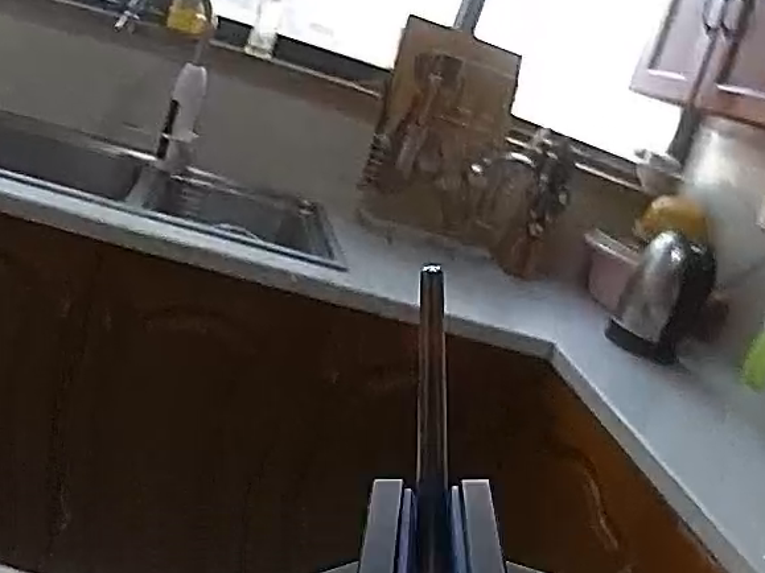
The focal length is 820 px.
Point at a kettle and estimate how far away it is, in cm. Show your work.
Pixel: (673, 279)
Endpoints: (627, 276), (698, 315)
Size in pixels = sqrt((698 - 627)^2 + (315 - 276)^2) = 81 px
Real size ≈ 14.6 cm
Depth = focal length * real size / size in pixels = 820 * 14.6 / 81 = 147.8 cm
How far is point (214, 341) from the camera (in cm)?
118.7
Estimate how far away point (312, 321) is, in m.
1.213
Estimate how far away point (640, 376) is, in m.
1.286
